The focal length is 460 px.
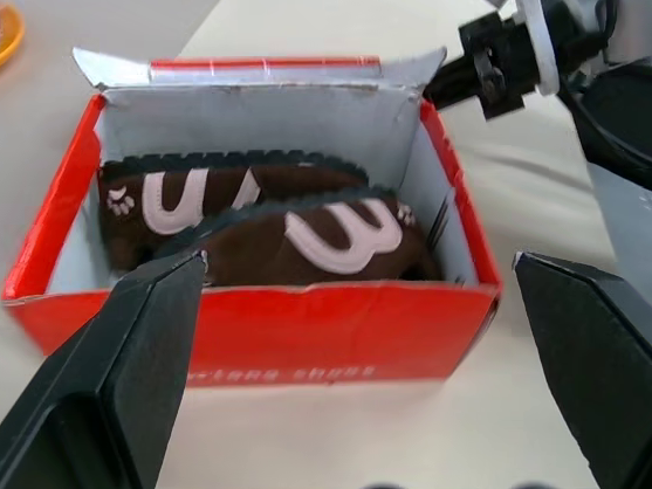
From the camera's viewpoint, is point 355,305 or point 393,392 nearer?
point 355,305

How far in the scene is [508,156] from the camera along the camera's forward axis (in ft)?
1.186

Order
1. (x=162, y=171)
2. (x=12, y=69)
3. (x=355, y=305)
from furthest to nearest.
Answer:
(x=12, y=69), (x=162, y=171), (x=355, y=305)

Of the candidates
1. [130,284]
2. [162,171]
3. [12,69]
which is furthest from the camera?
[12,69]

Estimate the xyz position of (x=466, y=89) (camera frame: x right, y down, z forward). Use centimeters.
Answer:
(8.8, -9.7, 29.0)

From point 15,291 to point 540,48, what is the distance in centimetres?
27.7

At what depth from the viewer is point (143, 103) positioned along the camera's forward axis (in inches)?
9.73

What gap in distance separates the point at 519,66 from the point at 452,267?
13.5 cm

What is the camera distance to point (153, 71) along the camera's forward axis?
0.858 feet

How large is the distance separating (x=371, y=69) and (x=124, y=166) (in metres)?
0.150

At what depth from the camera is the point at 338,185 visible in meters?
0.236

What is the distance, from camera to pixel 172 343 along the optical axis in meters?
0.081

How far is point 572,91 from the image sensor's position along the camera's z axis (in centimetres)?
28.7

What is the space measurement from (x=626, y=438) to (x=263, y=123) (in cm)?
22.9

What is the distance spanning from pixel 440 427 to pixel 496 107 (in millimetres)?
191

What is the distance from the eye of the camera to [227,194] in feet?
0.743

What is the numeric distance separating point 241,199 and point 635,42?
9.23 inches

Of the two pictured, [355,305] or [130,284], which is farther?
[355,305]

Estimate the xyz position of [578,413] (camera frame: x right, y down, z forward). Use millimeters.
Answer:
(43, 29, 78)

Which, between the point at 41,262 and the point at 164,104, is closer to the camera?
the point at 41,262

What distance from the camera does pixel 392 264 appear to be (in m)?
0.209

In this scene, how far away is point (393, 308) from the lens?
0.577 ft

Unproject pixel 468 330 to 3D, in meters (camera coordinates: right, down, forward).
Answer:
(0.060, 0.036, 0.193)
